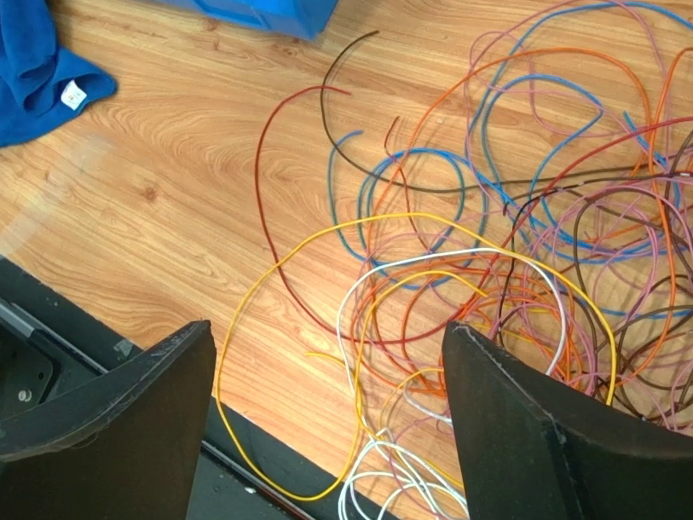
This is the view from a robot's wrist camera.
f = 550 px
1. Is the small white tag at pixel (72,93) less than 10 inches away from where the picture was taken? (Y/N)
N
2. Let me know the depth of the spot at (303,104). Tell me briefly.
In camera coordinates, the spot at (303,104) has a depth of 17.1 inches.
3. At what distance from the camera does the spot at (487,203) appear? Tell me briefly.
The range from the camera to the spot at (487,203) is 14.4 inches.
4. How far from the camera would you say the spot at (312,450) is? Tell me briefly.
Along the camera's viewing axis, the spot at (312,450) is 14.6 inches out.
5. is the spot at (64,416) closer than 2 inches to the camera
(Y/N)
N
